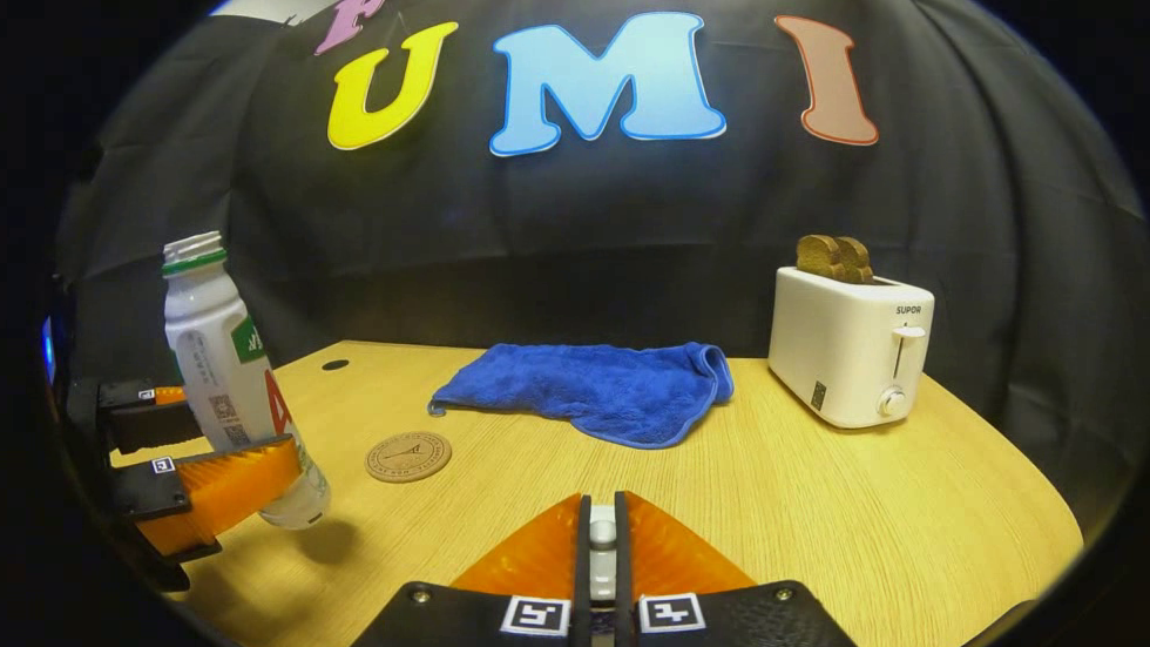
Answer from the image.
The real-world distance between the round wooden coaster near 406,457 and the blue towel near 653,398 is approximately 27 cm.
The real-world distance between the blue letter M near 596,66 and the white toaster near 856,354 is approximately 62 cm.
